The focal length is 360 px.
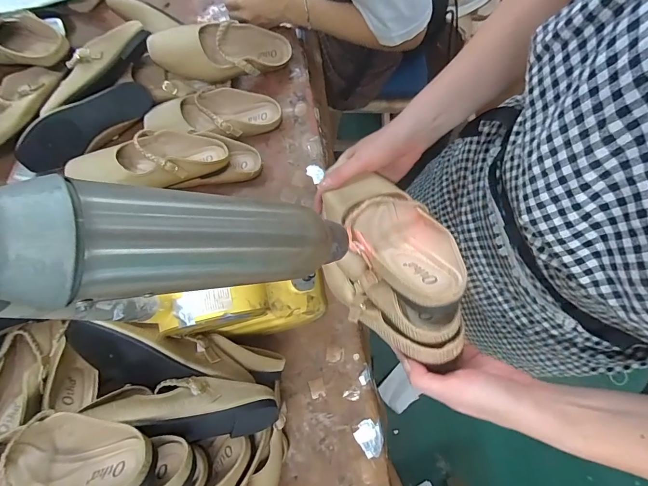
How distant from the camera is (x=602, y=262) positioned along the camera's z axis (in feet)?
0.821

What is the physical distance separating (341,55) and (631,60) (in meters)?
0.643

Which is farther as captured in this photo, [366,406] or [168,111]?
[168,111]

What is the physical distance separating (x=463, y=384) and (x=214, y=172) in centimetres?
46.1

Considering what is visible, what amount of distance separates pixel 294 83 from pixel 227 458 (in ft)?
1.979

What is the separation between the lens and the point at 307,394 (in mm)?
551

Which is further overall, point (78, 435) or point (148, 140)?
point (148, 140)

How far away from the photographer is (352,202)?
410mm

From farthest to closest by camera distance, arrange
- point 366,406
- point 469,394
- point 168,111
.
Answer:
point 168,111
point 366,406
point 469,394

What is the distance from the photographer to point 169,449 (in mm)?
375

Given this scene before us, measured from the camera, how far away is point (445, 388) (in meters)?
0.304

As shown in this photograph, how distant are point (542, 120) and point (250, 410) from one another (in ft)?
1.297

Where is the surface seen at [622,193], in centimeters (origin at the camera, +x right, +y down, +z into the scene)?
(17.9, -3.0, 21.9)

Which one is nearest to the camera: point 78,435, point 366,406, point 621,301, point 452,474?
point 621,301

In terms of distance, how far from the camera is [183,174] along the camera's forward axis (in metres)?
0.549

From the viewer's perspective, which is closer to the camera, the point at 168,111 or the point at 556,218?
the point at 556,218

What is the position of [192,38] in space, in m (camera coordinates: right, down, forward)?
(-0.206, -0.319, 0.568)

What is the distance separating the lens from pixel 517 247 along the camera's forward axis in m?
0.389

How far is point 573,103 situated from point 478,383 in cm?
22.0

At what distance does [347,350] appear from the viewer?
1.866ft

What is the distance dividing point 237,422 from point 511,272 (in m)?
0.353

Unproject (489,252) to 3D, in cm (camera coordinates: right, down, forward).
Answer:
(19.9, 1.1, 43.8)

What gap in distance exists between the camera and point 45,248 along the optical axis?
0.135 meters
